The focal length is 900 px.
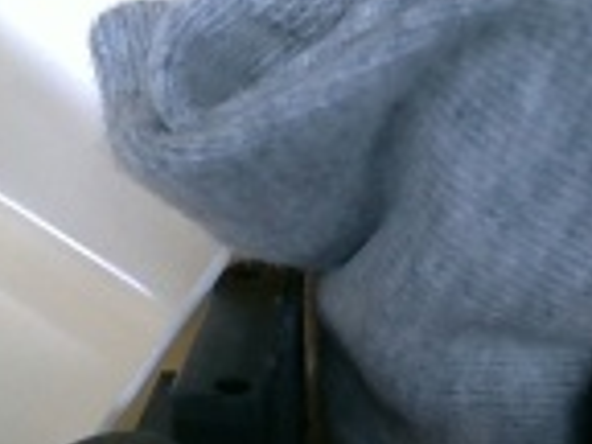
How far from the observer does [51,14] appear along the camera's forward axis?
0.14 metres

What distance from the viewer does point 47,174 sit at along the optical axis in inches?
5.43

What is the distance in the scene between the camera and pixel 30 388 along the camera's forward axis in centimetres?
10.5

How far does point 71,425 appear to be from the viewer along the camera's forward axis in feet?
0.34

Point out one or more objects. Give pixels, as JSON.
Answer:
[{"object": "bunched grey sock", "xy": [454, 277]}]

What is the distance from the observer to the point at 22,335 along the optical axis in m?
0.12

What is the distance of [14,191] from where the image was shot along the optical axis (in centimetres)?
13.8

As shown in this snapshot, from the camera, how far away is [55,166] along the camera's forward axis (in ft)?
0.45
